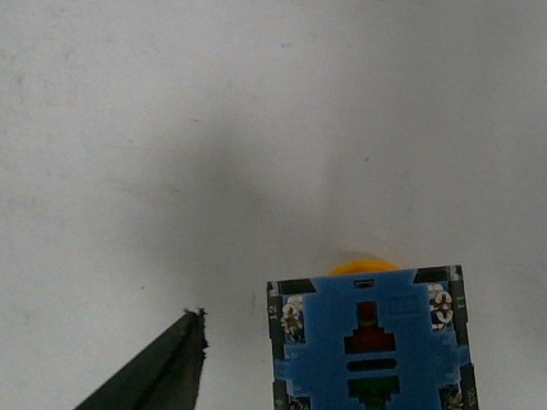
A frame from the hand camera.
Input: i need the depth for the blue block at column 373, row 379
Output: 8.2 centimeters
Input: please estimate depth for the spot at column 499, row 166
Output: 15.6 centimeters
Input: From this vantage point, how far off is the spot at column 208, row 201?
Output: 16.9 centimeters
